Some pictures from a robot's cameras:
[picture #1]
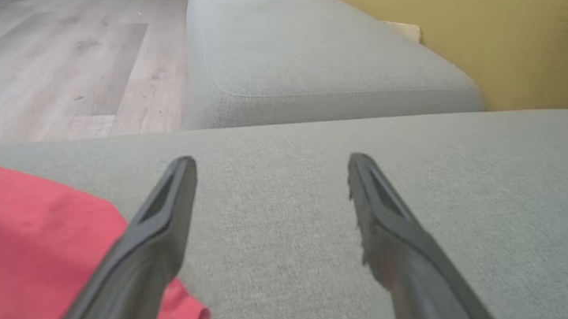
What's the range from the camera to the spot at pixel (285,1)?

About 114.1 centimeters.

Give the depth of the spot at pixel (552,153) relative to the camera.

About 44.9 centimeters.

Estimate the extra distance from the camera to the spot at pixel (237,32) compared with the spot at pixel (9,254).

About 65.4 centimeters.

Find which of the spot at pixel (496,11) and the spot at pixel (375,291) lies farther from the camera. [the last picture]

The spot at pixel (496,11).

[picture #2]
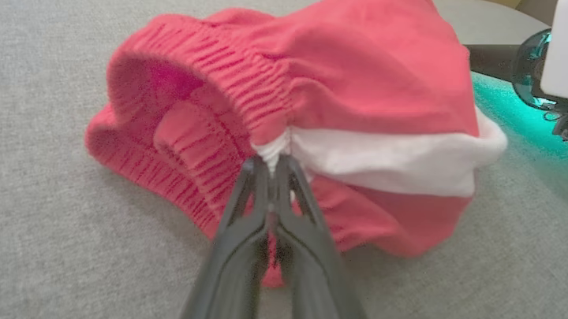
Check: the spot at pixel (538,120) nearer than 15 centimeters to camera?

No.

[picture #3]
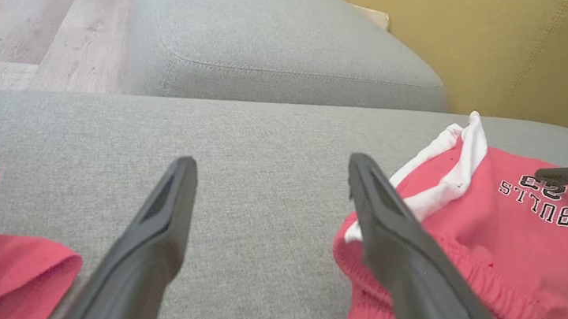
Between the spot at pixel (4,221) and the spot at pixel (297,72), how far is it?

About 46.4 centimeters.

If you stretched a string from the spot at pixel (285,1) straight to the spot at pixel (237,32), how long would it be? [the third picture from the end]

About 35.4 centimeters.

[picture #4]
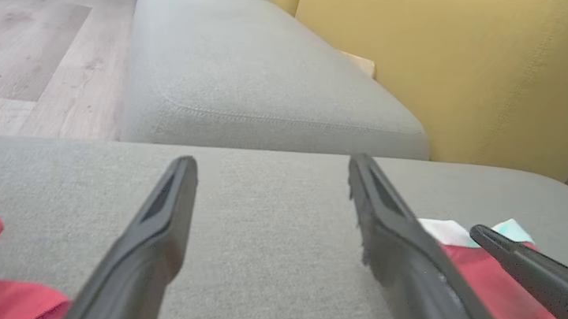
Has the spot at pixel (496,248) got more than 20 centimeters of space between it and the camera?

Yes.

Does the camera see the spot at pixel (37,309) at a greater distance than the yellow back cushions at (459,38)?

No.

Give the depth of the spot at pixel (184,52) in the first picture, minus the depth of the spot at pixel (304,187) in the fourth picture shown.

141.6 centimeters.

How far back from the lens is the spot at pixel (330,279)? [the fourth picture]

About 28.3 centimeters.

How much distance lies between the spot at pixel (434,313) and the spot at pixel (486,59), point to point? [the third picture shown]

About 76.2 centimeters.

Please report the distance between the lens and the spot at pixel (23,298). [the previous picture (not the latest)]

About 16.6 centimeters.

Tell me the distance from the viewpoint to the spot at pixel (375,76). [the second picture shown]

About 11.6 centimeters.

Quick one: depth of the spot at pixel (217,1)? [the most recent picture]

About 111.6 centimeters.

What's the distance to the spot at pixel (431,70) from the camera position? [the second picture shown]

About 13.7 centimeters.

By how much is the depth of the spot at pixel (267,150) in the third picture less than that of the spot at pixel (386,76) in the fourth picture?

67.4 centimeters.

